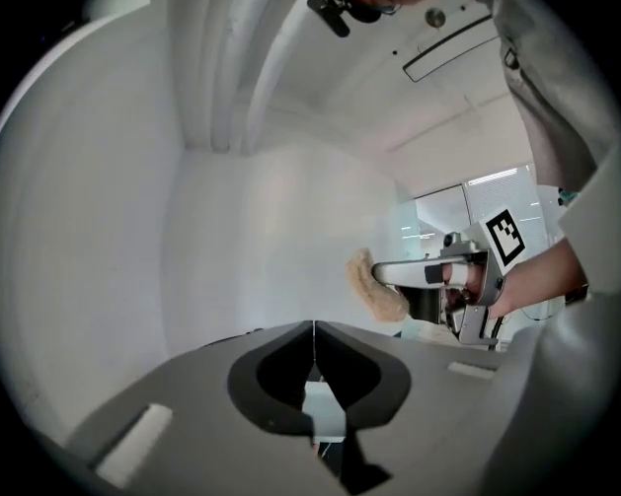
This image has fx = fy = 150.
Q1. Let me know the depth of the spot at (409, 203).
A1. 7.5 ft

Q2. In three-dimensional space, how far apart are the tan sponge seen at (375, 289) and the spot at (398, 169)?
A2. 9.5 ft

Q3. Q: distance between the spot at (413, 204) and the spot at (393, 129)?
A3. 4.5 ft

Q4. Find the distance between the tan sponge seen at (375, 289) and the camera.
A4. 0.5 ft

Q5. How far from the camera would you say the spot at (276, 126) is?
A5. 4.1 ft

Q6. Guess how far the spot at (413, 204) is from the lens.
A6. 7.8 ft

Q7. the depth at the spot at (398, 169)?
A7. 7.2 ft

